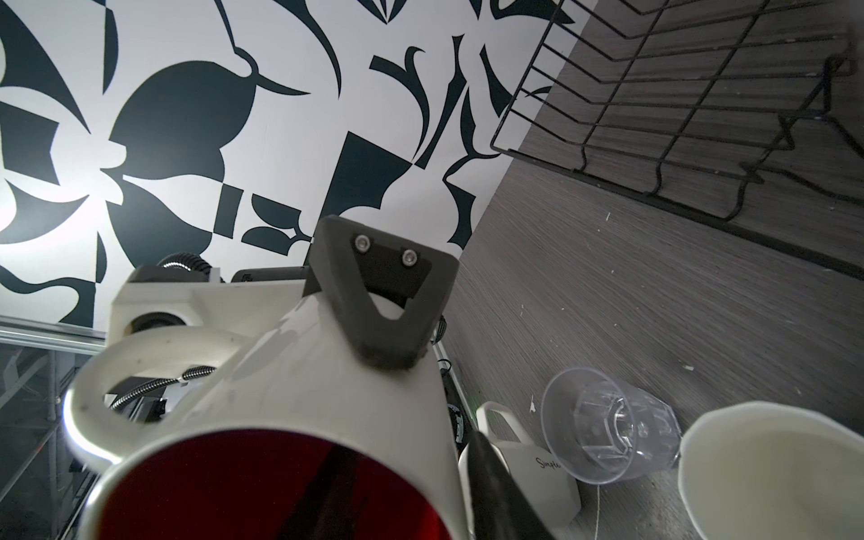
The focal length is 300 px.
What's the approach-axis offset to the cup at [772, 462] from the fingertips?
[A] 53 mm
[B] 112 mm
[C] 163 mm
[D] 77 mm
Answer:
A
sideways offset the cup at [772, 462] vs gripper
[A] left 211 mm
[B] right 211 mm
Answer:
B
